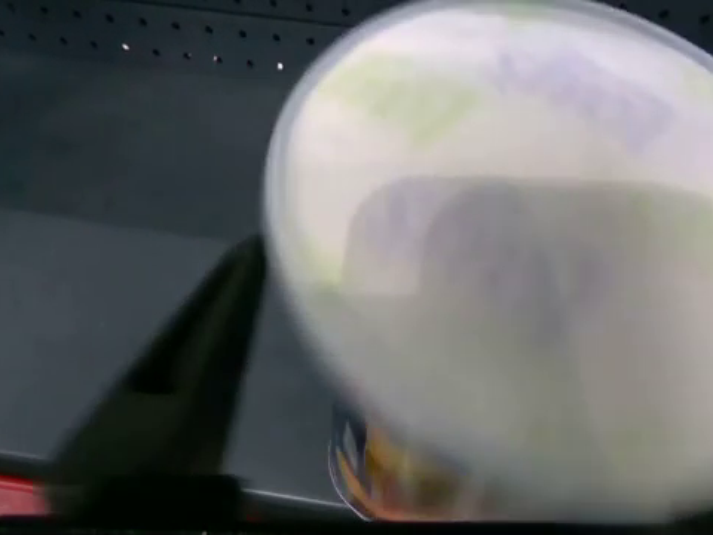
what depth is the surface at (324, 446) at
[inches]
9.6
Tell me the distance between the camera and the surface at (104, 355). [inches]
10.7
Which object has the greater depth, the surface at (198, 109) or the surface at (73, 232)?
surface at (198, 109)
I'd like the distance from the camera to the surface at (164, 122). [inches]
14.8
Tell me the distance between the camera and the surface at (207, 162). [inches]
13.9
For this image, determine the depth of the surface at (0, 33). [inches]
16.3
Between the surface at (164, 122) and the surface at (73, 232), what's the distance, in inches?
4.3
